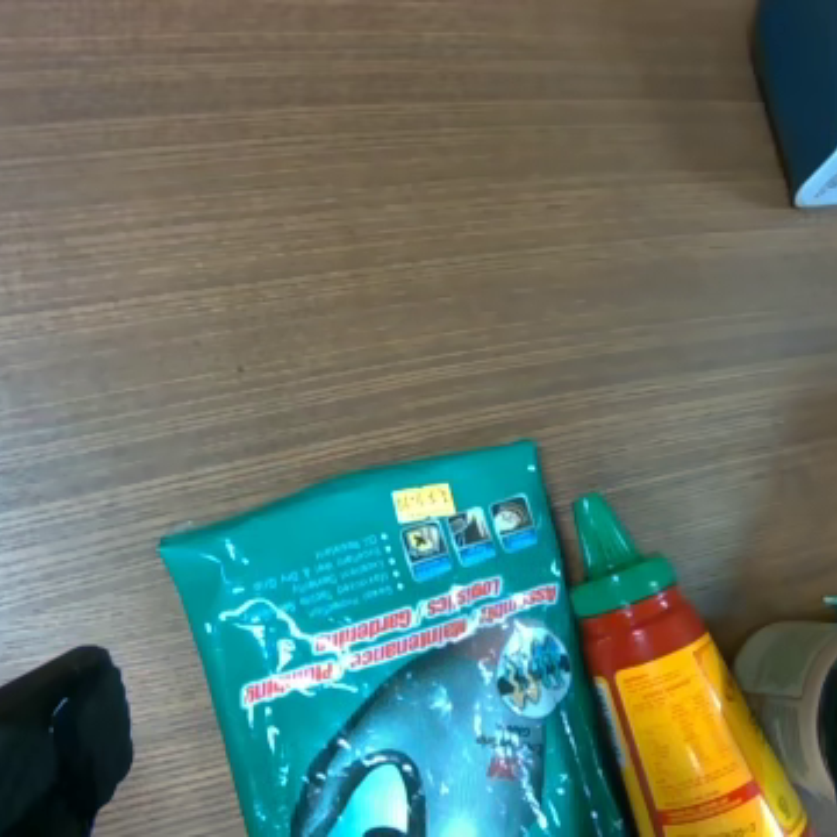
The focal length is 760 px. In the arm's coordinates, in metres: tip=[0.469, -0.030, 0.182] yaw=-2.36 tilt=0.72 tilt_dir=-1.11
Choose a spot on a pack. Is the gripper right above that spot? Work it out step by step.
Pack: at (375, 596)
Going straight down, the gripper lands at: (348, 622)
Offset right in the image ≈ 0.008 m
Offset up in the image ≈ 0.009 m
Image right, in the arm's axes = (cos(yaw), sin(yaw)) = (cos(-2.36), sin(-2.36)) = (-0.710, -0.704)
Image up, in the arm's axes = (-sin(yaw), cos(yaw)) = (0.704, -0.710)
Move = offset right × image right + offset up × image up = 0.008 × (-0.710, -0.704) + 0.009 × (0.704, -0.710) = (0.001, -0.012) m
New position = tip + move = (0.469, -0.030) + (0.001, -0.012) = (0.470, -0.042) m
Distance to move = √(0.001² + (-0.012)²) = 0.012 m
Lined up (within 0.02 m)? 0.012 < 0.02, so yes
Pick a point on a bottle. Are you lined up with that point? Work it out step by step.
Bottle: at (700, 768)
Going straight down, the gripper lands at: (348, 622)
Offset right in the image ≈ 0.118 m
Offset up in the image ≈ -0.048 m
Image right, in the arm's axes = (cos(yaw), sin(yaw)) = (cos(-2.36), sin(-2.36)) = (-0.710, -0.704)
Image up, in the arm's axes = (-sin(yaw), cos(yaw)) = (0.704, -0.710)
Move = offset right × image right + offset up × image up = 0.118 × (-0.710, -0.704) + (-0.048) × (0.704, -0.710) = (-0.118, -0.049) m
New position = tip + move = (0.469, -0.030) + (-0.118, -0.049) = (0.351, -0.079) m
Distance to move = √((-0.118)² + (-0.049)²) = 0.128 m
Lined up (within 0.02 m)? 0.128 ≥ 0.02, so no
